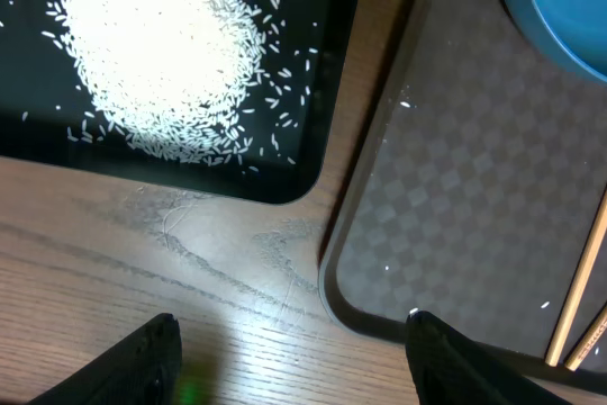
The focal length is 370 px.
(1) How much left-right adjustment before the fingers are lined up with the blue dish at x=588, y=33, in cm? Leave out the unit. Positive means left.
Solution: -19.4
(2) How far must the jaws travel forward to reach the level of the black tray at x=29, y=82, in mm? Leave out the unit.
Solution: 157
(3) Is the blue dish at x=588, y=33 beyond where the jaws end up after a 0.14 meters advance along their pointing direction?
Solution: Yep.
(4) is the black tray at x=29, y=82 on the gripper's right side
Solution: Nope.
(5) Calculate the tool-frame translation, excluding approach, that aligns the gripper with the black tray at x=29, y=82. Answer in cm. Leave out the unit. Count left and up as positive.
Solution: (15.7, 4.2)
